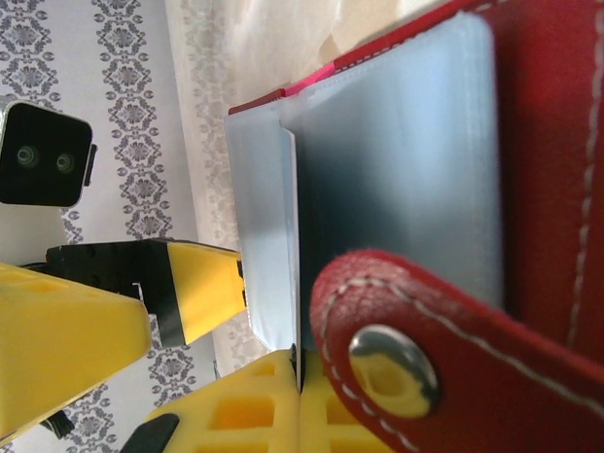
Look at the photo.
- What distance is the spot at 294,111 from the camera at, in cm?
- Approximately 10.9 cm
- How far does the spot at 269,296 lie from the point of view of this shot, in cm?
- Approximately 14.0 cm
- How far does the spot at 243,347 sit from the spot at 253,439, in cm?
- Approximately 25.4 cm
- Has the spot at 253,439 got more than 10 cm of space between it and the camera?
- No
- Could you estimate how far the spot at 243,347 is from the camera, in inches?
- Approximately 11.8 in
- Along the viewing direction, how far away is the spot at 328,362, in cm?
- Approximately 6.3 cm
